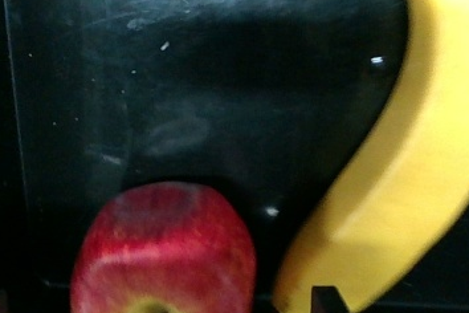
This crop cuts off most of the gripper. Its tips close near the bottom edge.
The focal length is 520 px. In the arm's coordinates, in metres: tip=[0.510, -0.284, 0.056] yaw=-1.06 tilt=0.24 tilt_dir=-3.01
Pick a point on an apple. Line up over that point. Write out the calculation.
Apple: pixel (162, 285)
Going straight down, the gripper lands at: (163, 294)
Gap right in the picture ~ -0.001 m
Gap up in the picture ~ 0.003 m
Picture right, in the arm's axes = (cos(yaw), sin(yaw)) = (cos(-1.06), sin(-1.06)) = (0.489, -0.872)
Picture up, in the arm's axes = (-sin(yaw), cos(yaw)) = (0.872, 0.489)
Move = gap right * picture right + gap up * picture up = -0.001 * (0.489, -0.872) + 0.003 * (0.872, 0.489) = (0.002, 0.002) m
New position = tip + move = (0.510, -0.284) + (0.002, 0.002) = (0.512, -0.282) m
Distance to move = sqrt(0.002**2 + 0.002**2) = 0.003 m
Lined up before the move (within 0.02 m)? 0.003 < 0.02, so yes
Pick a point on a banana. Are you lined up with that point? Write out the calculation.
Banana: pixel (443, 86)
Going straight down, the gripper lands at: (163, 294)
Gap right in the picture ~ 0.090 m
Gap up in the picture ~ 0.063 m
Picture right, in the arm's axes = (cos(yaw), sin(yaw)) = (cos(-1.06), sin(-1.06)) = (0.489, -0.872)
Picture up, in the arm's axes = (-sin(yaw), cos(yaw)) = (0.872, 0.489)
Move = gap right * picture right + gap up * picture up = 0.090 * (0.489, -0.872) + 0.063 * (0.872, 0.489) = (0.099, -0.048) m
New position = tip + move = (0.510, -0.284) + (0.099, -0.048) = (0.609, -0.332) m
Distance to move = sqrt(0.099**2 + (-0.048)**2) = 0.110 m
Lined up (within 0.02 m)? 0.110 >= 0.02, so no
